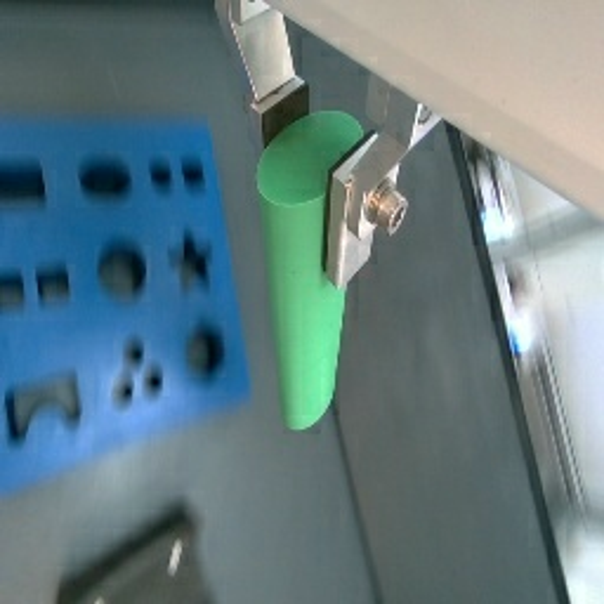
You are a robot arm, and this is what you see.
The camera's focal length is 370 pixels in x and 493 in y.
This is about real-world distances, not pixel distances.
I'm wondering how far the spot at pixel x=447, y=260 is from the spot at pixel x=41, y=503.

approx. 0.459 metres

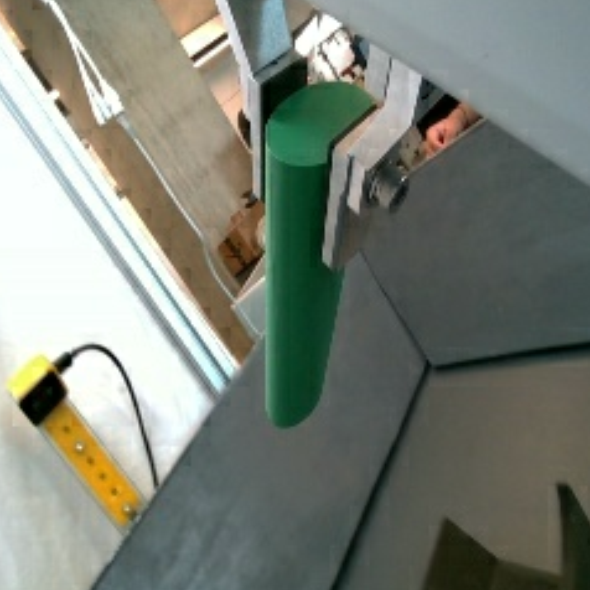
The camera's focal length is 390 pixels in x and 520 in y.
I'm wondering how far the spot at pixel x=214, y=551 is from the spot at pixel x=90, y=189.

approx. 0.385 metres

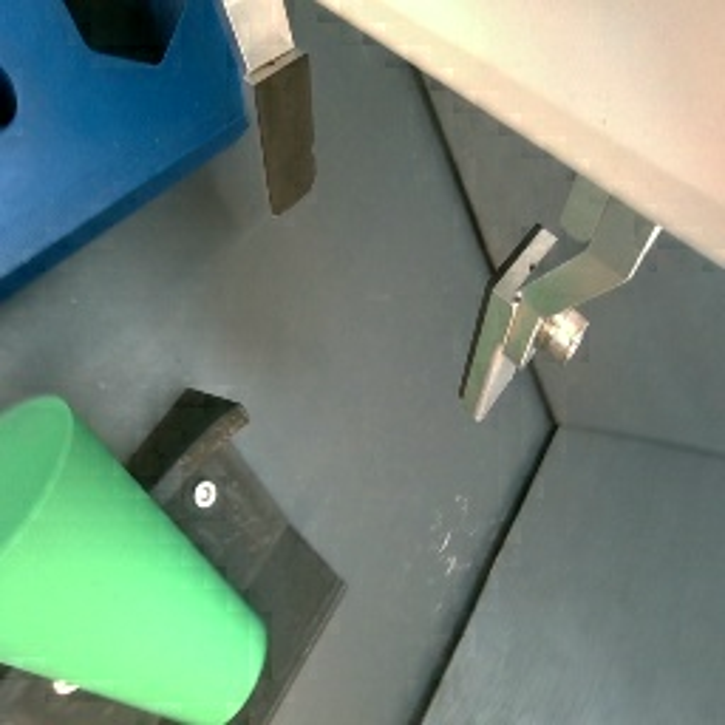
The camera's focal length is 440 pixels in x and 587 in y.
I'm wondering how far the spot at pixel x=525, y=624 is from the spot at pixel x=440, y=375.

approx. 0.148 metres

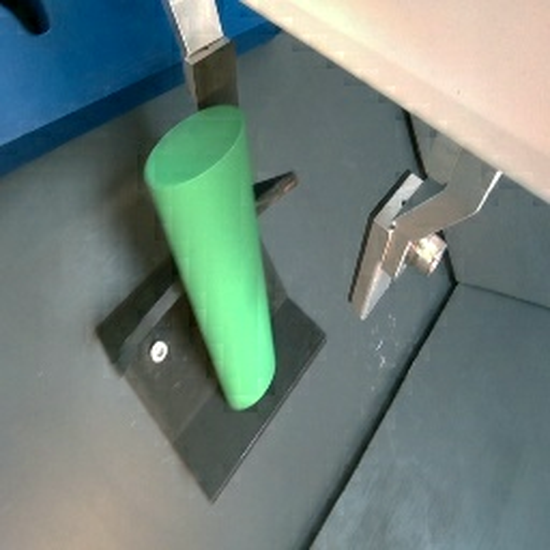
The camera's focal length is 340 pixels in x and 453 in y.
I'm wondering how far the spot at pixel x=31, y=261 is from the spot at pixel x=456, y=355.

approx. 0.392 metres

